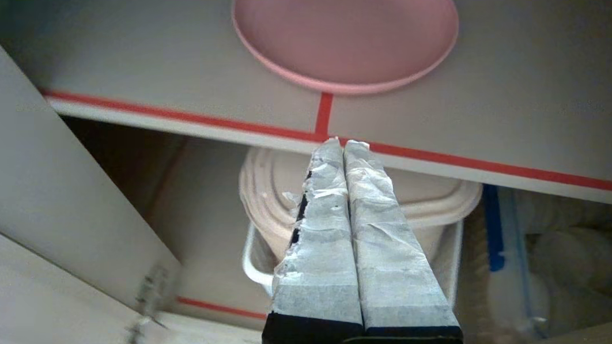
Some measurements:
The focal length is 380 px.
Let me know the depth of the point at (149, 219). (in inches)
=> Estimated at 27.7in.
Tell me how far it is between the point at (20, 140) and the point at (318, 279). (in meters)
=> That's roughly 0.298m.
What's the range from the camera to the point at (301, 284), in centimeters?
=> Its depth is about 7.5cm.
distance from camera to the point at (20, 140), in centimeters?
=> Estimated at 27.9cm.
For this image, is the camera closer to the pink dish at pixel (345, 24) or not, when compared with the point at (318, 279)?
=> No.
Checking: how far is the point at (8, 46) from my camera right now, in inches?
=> I'd estimate 12.7in.
